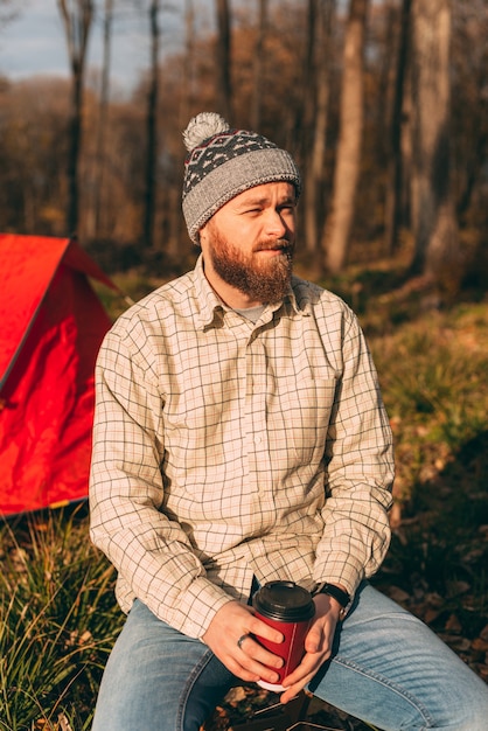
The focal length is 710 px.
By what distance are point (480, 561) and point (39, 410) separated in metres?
2.35

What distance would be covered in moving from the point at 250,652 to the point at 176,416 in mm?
732

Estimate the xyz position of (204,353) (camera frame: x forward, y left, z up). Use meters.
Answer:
(2.23, 0.12, 0.04)

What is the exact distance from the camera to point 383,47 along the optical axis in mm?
26234

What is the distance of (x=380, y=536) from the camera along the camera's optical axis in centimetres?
224

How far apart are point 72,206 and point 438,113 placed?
1031 centimetres

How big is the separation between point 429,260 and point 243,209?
318 inches

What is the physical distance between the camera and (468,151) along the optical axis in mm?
24328

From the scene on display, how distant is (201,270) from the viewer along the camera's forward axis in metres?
2.38

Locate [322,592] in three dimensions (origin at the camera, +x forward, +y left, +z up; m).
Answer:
(2.04, -0.23, -0.65)

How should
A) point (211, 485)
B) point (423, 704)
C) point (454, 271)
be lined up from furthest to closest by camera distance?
point (454, 271)
point (211, 485)
point (423, 704)

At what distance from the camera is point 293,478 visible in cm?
224

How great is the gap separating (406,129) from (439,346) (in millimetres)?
14323

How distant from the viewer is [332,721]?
8.43 feet

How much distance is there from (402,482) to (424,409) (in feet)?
2.78

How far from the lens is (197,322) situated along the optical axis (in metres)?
2.27

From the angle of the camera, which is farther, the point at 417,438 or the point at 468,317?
the point at 468,317

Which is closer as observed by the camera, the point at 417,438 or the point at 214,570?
the point at 214,570

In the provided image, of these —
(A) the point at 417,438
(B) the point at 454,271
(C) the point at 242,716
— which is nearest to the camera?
(C) the point at 242,716

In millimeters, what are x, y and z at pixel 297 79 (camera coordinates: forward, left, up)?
(27453, -2047, 10999)

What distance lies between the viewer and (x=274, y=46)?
93.8 feet

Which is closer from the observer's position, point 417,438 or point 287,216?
point 287,216

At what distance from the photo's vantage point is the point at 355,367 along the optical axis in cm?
236
